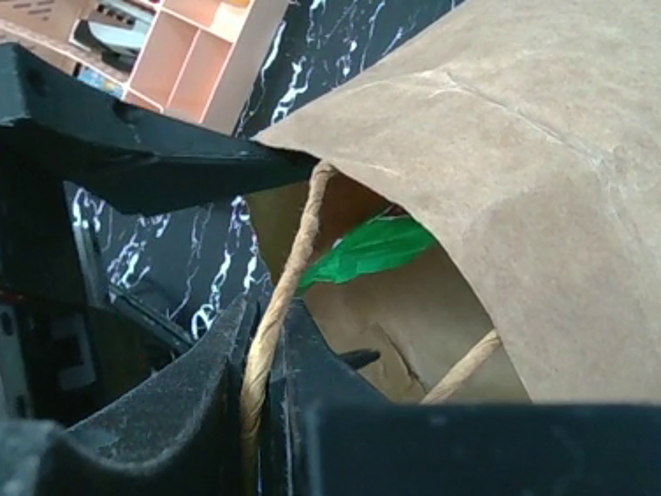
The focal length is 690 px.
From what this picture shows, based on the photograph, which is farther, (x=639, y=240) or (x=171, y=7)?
(x=171, y=7)

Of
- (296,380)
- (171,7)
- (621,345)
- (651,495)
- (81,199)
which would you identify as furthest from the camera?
(81,199)

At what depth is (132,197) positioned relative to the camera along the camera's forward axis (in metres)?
0.23

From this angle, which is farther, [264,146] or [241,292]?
[241,292]

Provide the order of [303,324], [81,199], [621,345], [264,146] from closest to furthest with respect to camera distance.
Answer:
[303,324] < [621,345] < [264,146] < [81,199]

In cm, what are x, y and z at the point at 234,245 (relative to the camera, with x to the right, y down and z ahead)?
(-9.1, -0.3, 65.2)

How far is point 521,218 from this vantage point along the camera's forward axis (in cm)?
15.9

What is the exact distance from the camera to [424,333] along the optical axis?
404 mm

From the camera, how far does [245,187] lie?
0.793ft

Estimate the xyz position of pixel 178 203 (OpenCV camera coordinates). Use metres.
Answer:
(-0.053, -0.016, 0.240)

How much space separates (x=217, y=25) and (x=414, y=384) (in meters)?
0.42

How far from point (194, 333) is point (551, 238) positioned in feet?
1.79

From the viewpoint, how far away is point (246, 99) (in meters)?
0.66

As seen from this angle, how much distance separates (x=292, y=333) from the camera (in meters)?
0.11

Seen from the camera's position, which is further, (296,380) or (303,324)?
(303,324)

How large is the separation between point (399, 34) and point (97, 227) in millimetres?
416

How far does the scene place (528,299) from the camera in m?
0.15

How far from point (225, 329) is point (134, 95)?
0.56 metres

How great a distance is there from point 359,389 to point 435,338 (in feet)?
1.05

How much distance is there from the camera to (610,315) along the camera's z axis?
0.519 ft

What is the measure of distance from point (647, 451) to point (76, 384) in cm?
16.6

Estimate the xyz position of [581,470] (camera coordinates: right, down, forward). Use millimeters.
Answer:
(12, 11, 34)

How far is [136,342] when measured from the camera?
0.713ft
